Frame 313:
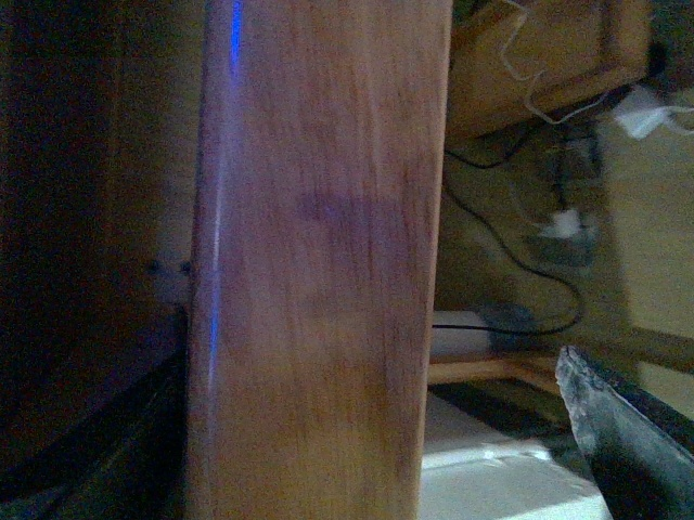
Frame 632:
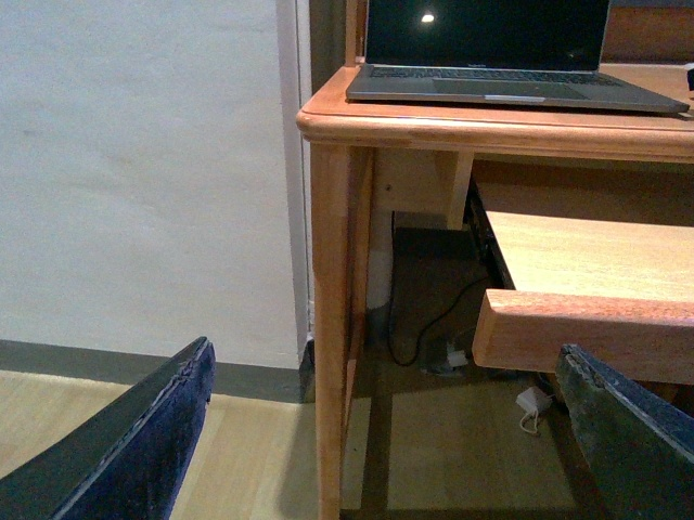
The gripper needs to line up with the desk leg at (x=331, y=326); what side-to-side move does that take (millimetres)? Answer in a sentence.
Relative to the jaws, the side-to-side position of the desk leg at (x=331, y=326) is 26 mm to the left.
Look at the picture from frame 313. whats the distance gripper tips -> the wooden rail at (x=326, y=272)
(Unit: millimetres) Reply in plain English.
Straight-line range from the fingertips to the wooden rail at (x=326, y=272): 37 mm.
